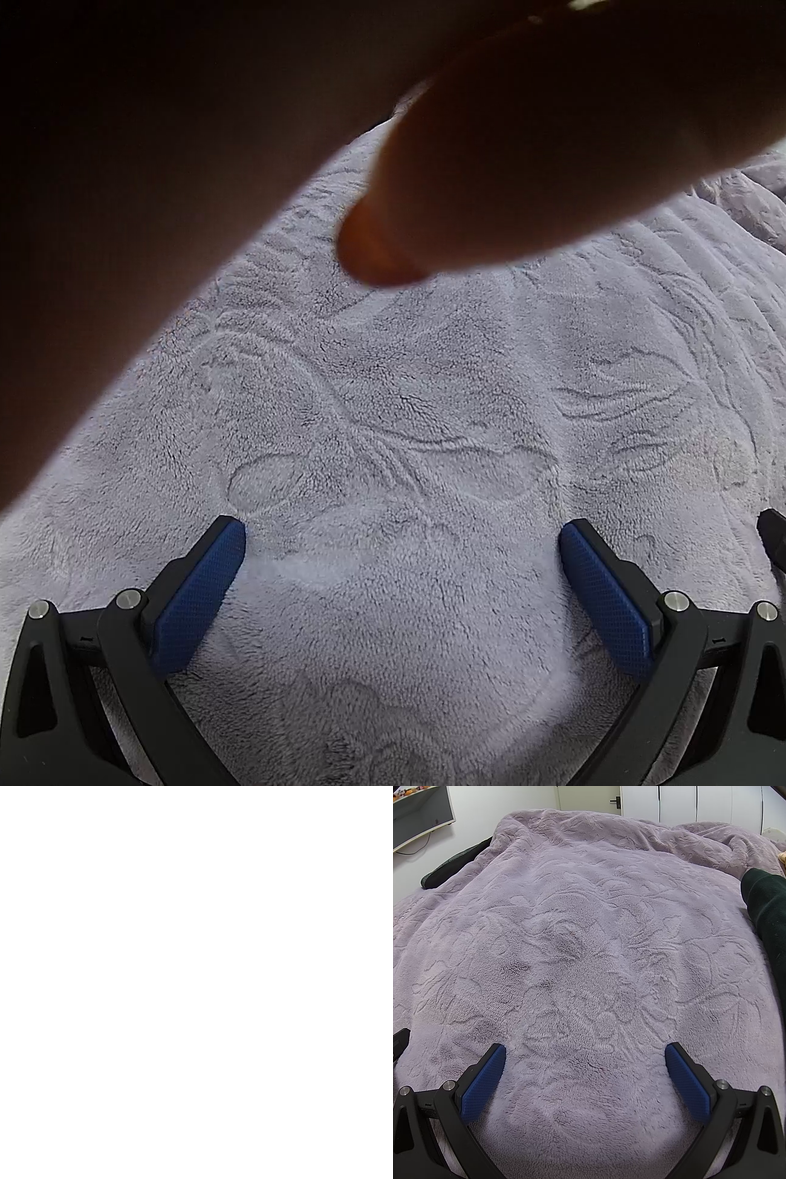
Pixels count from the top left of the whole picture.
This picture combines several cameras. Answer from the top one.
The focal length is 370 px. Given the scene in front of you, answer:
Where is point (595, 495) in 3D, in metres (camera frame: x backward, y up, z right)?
(-0.100, -0.031, 0.063)

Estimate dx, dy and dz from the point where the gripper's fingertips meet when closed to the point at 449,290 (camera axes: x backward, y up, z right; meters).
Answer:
(-0.010, 0.078, 0.020)

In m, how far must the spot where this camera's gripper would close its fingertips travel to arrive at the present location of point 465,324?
0.068

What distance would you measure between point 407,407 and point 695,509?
108 millimetres

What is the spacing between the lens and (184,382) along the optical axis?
11.5 cm

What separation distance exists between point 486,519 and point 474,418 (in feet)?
0.108

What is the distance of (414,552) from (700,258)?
247 millimetres

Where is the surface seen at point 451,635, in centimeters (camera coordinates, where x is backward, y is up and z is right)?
(-7.8, -6.1, 1.5)

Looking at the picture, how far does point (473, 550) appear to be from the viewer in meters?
0.092

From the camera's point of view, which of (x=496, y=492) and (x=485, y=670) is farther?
(x=496, y=492)

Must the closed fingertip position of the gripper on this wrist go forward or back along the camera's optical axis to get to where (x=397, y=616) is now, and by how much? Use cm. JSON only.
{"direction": "back", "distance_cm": 4.7}

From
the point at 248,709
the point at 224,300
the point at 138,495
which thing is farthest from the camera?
the point at 224,300

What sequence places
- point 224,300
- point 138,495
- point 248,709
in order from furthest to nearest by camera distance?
point 224,300 > point 138,495 > point 248,709

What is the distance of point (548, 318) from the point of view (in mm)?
134

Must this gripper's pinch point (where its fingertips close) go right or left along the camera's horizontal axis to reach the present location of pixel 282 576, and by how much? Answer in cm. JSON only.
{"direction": "left", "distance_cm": 3.1}

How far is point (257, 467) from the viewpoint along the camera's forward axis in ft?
0.347

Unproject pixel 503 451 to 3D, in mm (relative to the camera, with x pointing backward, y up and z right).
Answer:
(-109, -18, 33)

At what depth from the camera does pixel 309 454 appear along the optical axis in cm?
10.9

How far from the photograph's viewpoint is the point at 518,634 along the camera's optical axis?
0.255ft

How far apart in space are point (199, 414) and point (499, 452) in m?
0.097

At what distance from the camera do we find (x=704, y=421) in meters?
0.108

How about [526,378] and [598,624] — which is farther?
[526,378]

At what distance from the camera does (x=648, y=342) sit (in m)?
0.126

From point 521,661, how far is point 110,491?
0.432 feet

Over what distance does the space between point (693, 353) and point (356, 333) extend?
0.142 meters

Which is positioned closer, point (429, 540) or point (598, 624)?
point (598, 624)

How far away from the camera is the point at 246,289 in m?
0.133
